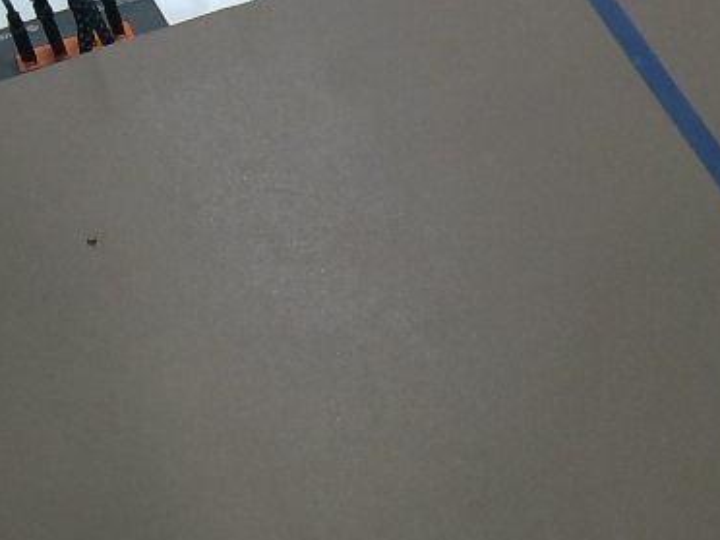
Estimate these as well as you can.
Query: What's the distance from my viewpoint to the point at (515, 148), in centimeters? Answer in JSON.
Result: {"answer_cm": 33.3}
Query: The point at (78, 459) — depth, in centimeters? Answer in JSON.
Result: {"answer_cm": 26.5}
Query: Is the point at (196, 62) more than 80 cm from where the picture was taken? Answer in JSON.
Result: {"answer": false}
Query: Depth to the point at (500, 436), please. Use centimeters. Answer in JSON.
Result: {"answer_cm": 28.0}
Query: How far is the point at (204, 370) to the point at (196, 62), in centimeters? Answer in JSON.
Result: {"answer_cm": 12.6}
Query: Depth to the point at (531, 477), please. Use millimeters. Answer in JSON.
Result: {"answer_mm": 274}
